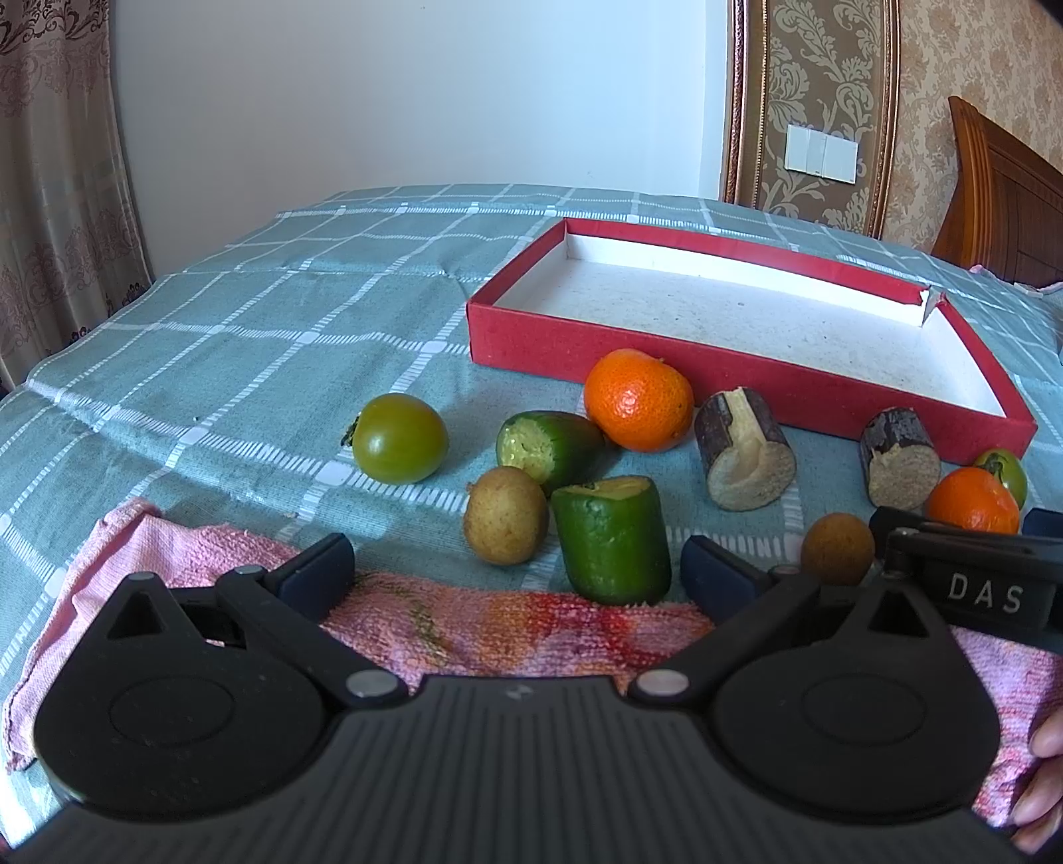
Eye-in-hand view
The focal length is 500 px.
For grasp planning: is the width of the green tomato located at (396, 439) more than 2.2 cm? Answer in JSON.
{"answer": true}
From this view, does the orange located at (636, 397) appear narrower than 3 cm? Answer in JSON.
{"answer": false}
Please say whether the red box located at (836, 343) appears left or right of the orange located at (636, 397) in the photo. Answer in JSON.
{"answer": "right"}
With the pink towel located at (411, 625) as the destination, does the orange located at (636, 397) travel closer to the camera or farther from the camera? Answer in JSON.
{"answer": "closer"}
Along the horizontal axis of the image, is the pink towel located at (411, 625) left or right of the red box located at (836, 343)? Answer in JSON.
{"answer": "left"}
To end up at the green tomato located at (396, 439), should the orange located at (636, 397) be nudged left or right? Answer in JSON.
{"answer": "left"}
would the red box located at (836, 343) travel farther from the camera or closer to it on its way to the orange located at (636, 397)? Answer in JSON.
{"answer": "closer"}
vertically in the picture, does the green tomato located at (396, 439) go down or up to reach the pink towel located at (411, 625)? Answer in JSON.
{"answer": "down"}
